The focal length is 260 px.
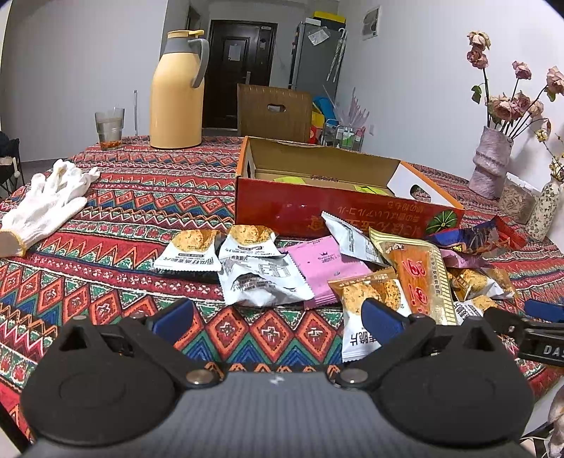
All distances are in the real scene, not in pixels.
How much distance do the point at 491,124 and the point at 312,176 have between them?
690mm

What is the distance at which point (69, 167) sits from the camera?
1.109 feet

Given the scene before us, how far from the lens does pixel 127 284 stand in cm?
21.0

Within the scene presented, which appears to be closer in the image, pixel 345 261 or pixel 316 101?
pixel 345 261

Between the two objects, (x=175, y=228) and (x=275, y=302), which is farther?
(x=175, y=228)

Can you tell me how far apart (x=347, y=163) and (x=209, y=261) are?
1.206 ft

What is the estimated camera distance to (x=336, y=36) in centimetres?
237.0

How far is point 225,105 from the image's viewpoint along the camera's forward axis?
4.313 m

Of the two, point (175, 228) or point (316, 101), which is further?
point (316, 101)

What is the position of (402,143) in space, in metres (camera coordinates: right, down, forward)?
(0.788, -0.579, 1.463)

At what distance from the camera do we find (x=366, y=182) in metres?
0.520

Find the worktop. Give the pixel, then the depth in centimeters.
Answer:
(106, 218), 29.4 centimeters

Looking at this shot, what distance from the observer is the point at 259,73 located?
4.051 metres

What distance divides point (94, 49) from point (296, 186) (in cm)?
318.2

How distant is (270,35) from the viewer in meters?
3.654

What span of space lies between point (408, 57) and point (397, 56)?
164mm

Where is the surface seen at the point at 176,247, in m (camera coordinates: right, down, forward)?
(-0.101, 0.012, 0.249)

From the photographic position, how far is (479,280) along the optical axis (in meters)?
0.232
